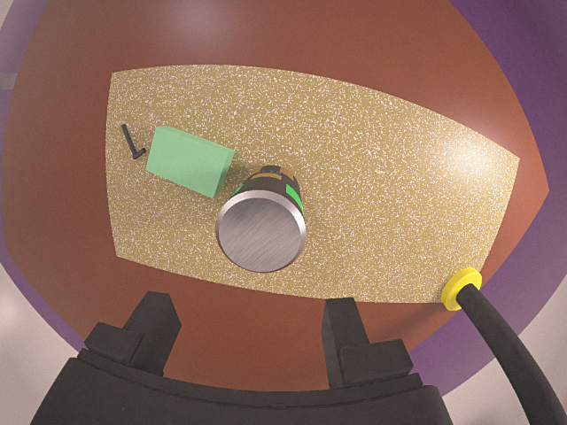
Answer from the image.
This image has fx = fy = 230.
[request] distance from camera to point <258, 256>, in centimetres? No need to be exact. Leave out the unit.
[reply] 16
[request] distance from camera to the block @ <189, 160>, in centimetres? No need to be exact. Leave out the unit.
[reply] 23
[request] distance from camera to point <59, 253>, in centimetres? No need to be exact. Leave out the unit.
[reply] 33
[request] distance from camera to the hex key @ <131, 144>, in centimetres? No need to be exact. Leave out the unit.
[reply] 25
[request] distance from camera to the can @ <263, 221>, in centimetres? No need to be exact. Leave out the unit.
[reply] 15
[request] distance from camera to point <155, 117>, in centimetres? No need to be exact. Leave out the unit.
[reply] 24
